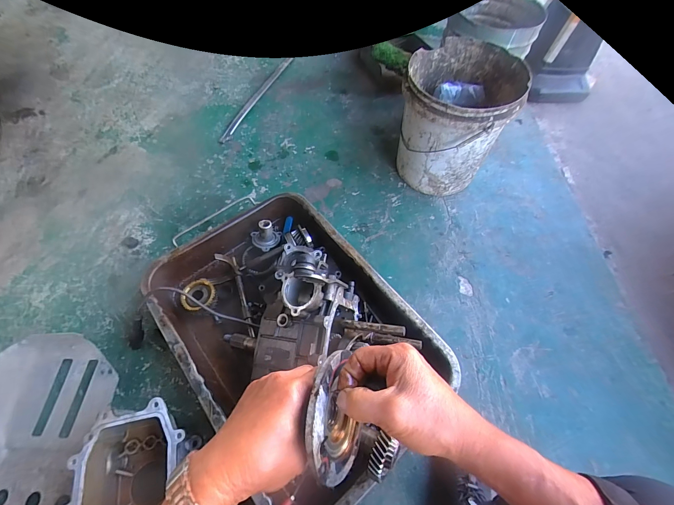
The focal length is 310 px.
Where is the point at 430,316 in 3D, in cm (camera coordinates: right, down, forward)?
(23.5, 16.1, 77.3)

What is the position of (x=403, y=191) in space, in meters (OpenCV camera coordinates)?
(0.207, -0.189, 0.955)

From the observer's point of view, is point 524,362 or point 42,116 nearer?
point 524,362

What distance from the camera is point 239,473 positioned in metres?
0.23

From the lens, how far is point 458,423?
23.1 cm

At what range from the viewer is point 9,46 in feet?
4.20

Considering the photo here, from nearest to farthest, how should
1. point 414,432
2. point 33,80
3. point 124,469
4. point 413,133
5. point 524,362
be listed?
point 414,432, point 124,469, point 524,362, point 413,133, point 33,80

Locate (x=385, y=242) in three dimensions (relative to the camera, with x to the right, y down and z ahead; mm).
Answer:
(137, -27, 867)

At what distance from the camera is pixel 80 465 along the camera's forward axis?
491mm

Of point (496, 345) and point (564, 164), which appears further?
point (564, 164)

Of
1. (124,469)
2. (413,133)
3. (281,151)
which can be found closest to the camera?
(124,469)

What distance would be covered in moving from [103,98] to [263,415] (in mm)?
1402

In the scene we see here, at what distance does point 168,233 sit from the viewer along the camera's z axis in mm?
875

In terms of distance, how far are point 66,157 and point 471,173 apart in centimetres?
127.6

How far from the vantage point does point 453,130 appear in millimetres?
718

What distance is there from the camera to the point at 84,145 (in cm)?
103.1

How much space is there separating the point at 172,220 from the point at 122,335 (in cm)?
33.4

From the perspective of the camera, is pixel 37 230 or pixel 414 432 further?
pixel 37 230

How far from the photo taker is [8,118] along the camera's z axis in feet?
3.49

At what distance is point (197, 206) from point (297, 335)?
573mm

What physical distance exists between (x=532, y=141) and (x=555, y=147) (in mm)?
206

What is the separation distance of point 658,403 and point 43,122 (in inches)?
76.49

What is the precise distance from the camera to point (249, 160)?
1.01 meters
